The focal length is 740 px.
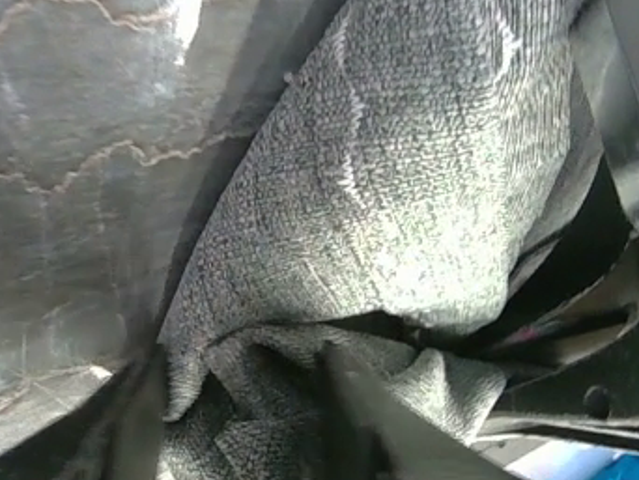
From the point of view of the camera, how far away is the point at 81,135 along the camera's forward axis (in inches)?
4.15

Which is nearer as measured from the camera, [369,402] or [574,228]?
[369,402]

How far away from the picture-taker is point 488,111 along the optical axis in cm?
12.3

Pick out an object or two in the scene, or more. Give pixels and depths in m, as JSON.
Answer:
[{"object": "napkin", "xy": [389, 195], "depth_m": 0.130}]

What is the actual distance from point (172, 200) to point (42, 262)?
0.025m

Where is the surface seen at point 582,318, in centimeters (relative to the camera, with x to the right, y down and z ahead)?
(6.8, 2.1, 19.7)

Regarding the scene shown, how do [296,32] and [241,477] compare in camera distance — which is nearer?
[296,32]

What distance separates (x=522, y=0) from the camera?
0.118 metres

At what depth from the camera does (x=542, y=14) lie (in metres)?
0.119

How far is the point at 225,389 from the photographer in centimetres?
15.1

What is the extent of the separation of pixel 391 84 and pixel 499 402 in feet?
0.374

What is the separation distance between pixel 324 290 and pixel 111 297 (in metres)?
0.040

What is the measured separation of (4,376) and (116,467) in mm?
51

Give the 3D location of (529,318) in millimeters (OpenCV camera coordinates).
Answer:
(56, 21, 201)

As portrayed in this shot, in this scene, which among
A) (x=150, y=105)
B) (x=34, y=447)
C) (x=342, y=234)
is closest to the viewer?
(x=34, y=447)

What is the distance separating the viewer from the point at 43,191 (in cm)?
10.7

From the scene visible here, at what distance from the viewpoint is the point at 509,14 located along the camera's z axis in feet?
0.388

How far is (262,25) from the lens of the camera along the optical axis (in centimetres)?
11.4
